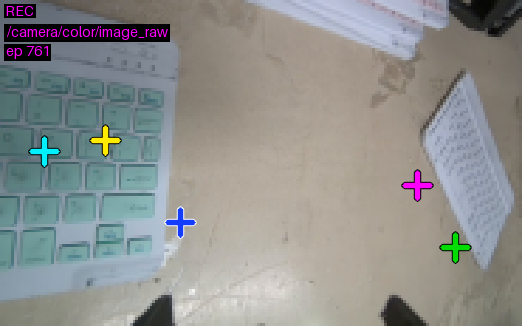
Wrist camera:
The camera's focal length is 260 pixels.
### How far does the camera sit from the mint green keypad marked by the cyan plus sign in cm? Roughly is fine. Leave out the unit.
15

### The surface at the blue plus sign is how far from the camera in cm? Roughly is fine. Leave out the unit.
19

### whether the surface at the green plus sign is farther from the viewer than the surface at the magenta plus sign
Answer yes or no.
Yes

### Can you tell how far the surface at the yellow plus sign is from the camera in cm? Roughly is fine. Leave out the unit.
16

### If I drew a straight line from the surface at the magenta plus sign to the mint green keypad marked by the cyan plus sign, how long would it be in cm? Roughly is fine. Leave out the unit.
33

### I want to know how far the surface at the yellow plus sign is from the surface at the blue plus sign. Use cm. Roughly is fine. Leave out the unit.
7

